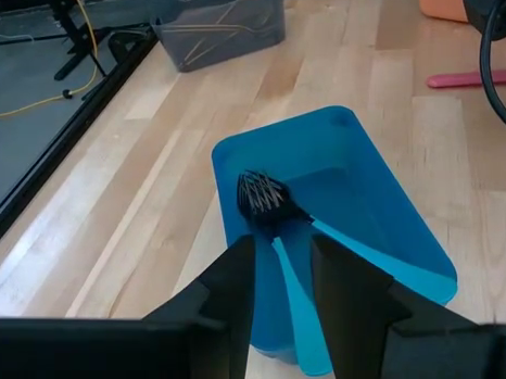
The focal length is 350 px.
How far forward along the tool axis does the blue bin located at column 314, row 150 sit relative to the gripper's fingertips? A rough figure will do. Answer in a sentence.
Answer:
Along the gripper's pointing direction, the blue bin located at column 314, row 150 lies ahead of the fingertips by 9 inches.
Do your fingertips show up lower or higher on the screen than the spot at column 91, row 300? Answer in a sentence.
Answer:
The fingertips are higher in the image.
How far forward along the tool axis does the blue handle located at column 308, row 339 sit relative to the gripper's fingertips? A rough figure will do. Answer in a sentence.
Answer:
Along the gripper's pointing direction, the blue handle located at column 308, row 339 lies ahead of the fingertips by 2 inches.
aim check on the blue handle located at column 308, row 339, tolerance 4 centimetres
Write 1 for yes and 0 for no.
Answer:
0
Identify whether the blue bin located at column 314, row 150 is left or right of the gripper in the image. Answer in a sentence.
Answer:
To line up with the blue bin located at column 314, row 150, the gripper must shift right.
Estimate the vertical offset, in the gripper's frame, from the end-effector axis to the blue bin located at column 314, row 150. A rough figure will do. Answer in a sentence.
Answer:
The gripper's vertical error to the blue bin located at column 314, row 150, expressed in its own frame, is 1 inch down.
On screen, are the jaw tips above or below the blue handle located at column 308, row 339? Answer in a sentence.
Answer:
The jaw tips appear above the blue handle located at column 308, row 339 in the shot.
